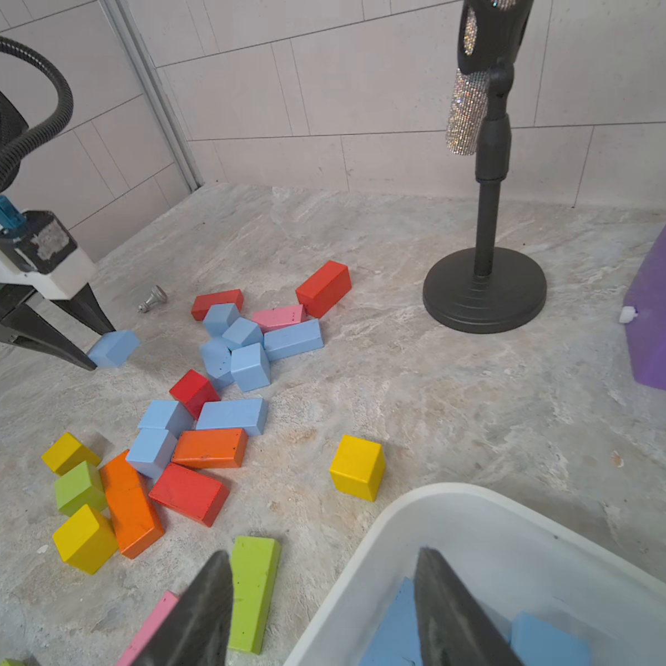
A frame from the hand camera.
Along the approach axis only, how far from the fingertips to the white tray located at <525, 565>?
about 7.5 cm
The white tray is to the right of the end effector, true? True or false?
true
Lateral offset direction of the light blue block located at <222, 414> relative to the TCP: left or right?
left
Say whether the arm needs to shift left or right to align with the blue cube located at <252, 378>.
left
